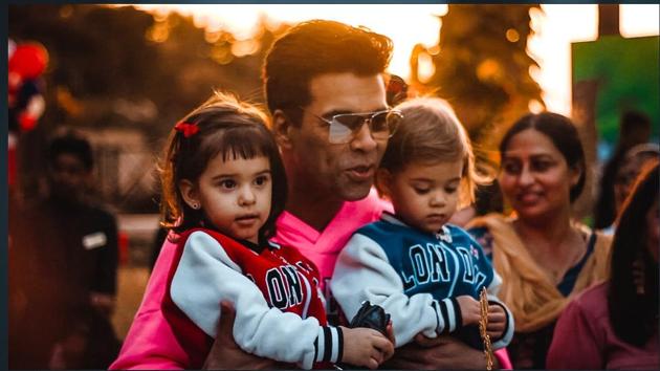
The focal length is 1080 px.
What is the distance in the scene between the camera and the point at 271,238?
301 cm

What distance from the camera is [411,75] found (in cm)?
339

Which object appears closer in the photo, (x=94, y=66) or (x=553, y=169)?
(x=553, y=169)

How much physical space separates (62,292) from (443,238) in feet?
6.34

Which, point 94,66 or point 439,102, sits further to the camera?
point 94,66

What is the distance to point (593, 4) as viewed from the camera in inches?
151

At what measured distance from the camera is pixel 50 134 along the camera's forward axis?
16.5 ft

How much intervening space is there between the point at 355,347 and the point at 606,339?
1.21 meters

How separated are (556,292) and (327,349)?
124 centimetres

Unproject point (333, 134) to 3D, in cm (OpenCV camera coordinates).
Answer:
(1, -14, 306)

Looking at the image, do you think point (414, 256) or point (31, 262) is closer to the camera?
point (414, 256)

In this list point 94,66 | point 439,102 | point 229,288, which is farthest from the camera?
point 94,66

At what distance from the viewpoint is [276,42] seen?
3.14 metres

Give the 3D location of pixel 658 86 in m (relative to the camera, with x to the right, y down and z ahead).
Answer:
(1.25, -0.38, 4.09)

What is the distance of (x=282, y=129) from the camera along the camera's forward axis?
309 cm

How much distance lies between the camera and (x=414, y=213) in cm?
315

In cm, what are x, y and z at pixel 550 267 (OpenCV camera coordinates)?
(79, 29, 387)

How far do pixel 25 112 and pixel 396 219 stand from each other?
13.2 ft

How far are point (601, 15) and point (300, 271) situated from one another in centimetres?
168

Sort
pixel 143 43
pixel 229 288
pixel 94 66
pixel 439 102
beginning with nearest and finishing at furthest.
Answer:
pixel 229 288, pixel 439 102, pixel 143 43, pixel 94 66

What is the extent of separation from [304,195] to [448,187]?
43 centimetres

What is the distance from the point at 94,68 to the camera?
5465 millimetres

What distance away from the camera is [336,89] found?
121 inches
